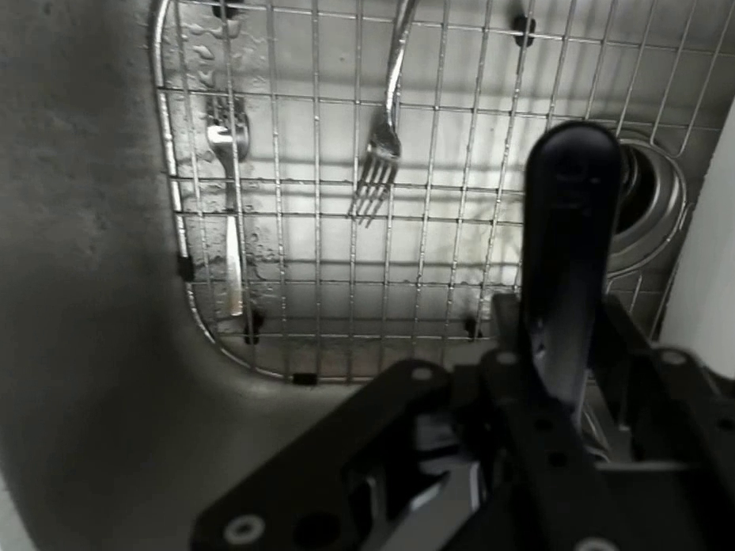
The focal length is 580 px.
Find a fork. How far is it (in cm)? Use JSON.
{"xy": [219, 124], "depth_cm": 39.8}
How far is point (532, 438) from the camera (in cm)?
9.3
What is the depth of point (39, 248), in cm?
28.0
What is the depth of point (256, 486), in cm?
8.8
